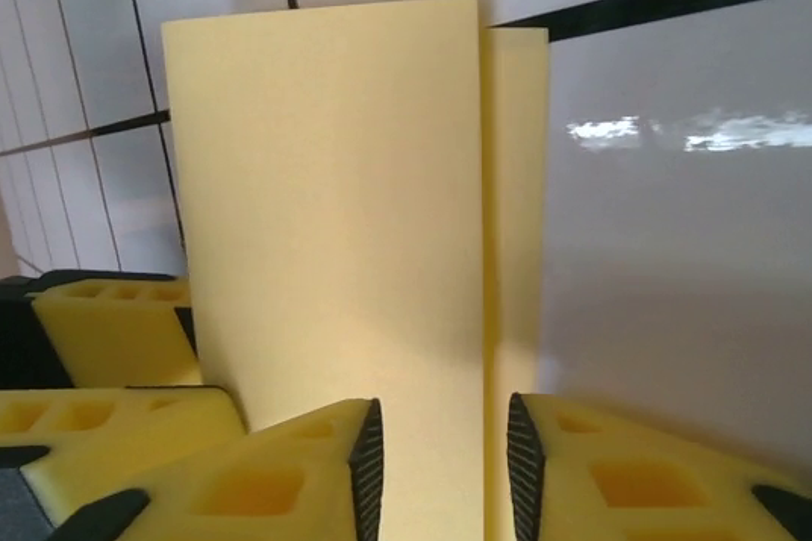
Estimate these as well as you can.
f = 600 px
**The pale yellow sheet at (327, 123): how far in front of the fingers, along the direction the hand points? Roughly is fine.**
Roughly 4 cm.

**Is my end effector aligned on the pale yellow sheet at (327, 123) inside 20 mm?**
No

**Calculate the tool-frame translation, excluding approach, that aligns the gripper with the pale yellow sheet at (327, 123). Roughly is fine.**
2 cm left; 4 cm up.

